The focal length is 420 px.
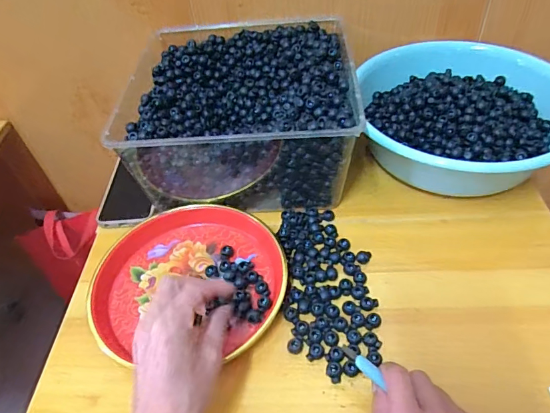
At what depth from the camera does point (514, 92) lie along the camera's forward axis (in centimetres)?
58.7

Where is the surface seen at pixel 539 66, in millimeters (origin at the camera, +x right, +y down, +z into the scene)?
(327, -173, 522)

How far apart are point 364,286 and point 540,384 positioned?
0.603 feet

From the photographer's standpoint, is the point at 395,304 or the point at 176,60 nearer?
the point at 395,304

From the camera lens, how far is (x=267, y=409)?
403 mm

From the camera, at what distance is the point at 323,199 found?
545 millimetres

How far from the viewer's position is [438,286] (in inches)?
18.47

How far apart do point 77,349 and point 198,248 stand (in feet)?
0.569

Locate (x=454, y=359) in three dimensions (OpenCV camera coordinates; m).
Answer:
(0.178, 0.151, 0.418)

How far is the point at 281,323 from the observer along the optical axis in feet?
1.480

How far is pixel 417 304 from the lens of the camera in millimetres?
458

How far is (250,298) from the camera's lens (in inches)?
18.32

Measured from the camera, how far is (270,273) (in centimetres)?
49.3

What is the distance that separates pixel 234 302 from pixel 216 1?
0.421m

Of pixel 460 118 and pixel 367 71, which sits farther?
pixel 367 71

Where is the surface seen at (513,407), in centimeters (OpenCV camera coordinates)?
(21.8, 18.4, 38.7)

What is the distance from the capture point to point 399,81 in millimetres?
635

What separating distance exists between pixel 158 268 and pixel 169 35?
1.152 feet

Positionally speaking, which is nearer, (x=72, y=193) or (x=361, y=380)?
(x=361, y=380)

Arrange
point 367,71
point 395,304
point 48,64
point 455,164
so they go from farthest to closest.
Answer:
point 48,64
point 367,71
point 455,164
point 395,304

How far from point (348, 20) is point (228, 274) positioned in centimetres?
40.2

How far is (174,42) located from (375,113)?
31.9 centimetres

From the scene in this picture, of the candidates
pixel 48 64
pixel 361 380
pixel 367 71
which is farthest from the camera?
pixel 48 64
